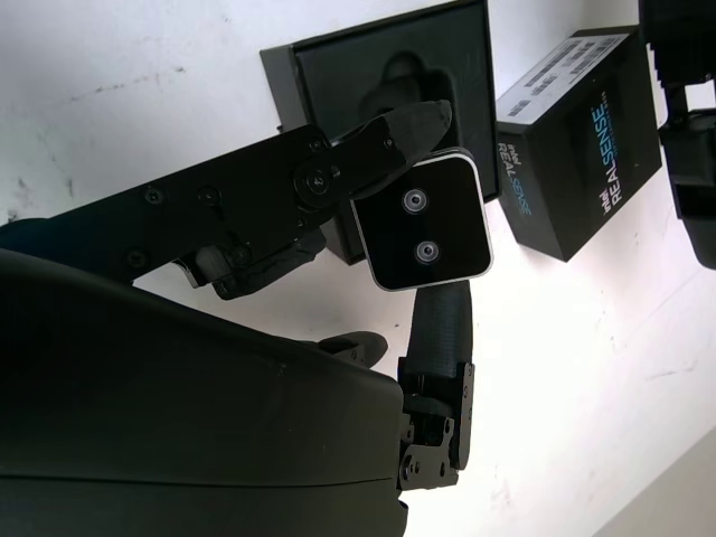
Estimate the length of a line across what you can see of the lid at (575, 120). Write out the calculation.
Real size ≈ 11.5 cm
Edges: (568, 38), (586, 241)
Apparent size = √((586 - 568)² + (241 - 38)²) = 204 px
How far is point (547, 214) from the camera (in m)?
0.237
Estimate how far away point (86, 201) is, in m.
0.166
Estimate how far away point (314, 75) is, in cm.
15.2
